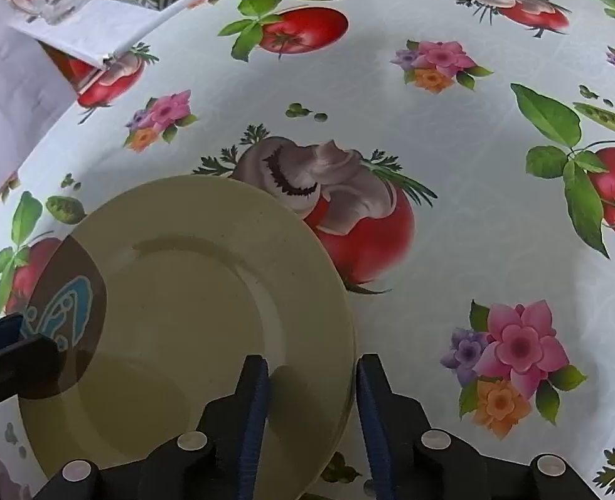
(1) Estimate how far from the lens pixel <429, 489> is. Answer in inches.
Solution: 2.5 inches.
(2) Camera distance of pixel <84, 127>? Answer in inches.
Solution: 10.0 inches.
(3) How long would a straight line from pixel <318, 173> to pixel <84, 127> be? Answer in inches.
Solution: 7.9 inches.
(4) Which object lies further away from the lens, pixel <318, 173> or pixel <363, 394>?
Solution: Pixel <318, 173>.
(5) I want to know how far pixel <83, 232> is from the camera. Answer in inches.
Solution: 6.2 inches.
(6) What's farther from the viewpoint: pixel <51, 213> or pixel <146, 31>?
Solution: Pixel <146, 31>.
(7) What is the distance between pixel <363, 394> and pixel <429, 489>, measured point to point? Answer in inches.
Solution: 1.7 inches.
